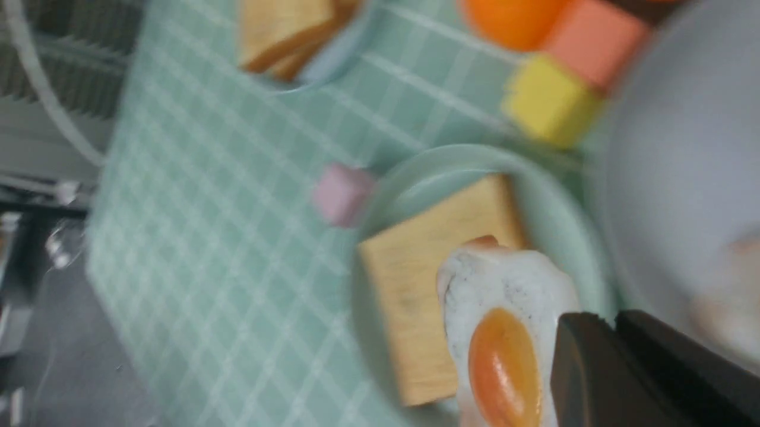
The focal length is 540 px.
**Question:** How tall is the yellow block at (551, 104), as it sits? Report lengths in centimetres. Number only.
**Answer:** 3.7

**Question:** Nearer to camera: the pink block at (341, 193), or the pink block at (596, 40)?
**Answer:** pink block at (596, 40)

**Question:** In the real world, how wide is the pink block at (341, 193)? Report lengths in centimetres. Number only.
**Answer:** 3.7

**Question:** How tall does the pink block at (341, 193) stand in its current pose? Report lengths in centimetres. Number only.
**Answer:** 3.6

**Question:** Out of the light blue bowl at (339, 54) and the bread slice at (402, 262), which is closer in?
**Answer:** bread slice

